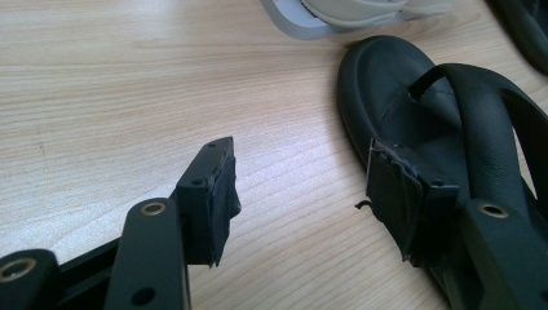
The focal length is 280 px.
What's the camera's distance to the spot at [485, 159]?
6.0 in
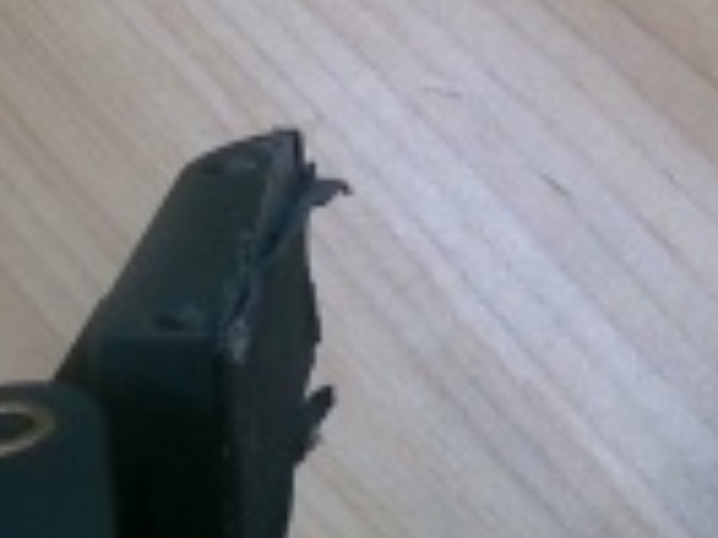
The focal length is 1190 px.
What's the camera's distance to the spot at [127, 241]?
7.4 in
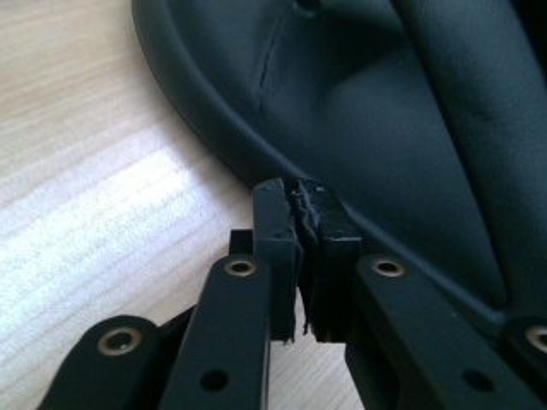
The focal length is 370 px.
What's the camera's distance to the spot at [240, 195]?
4.7 in
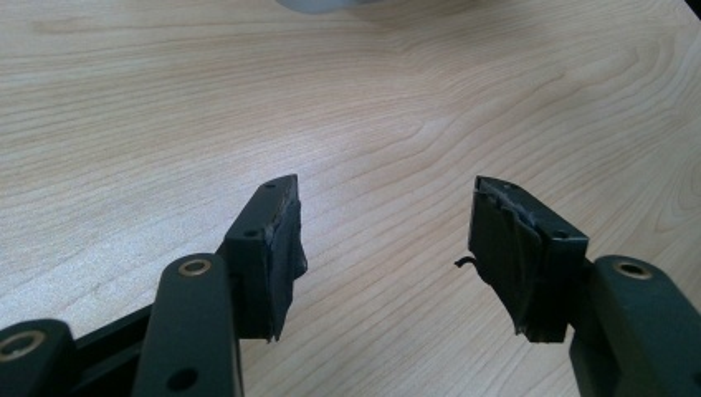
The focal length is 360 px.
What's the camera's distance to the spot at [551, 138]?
9.4 in
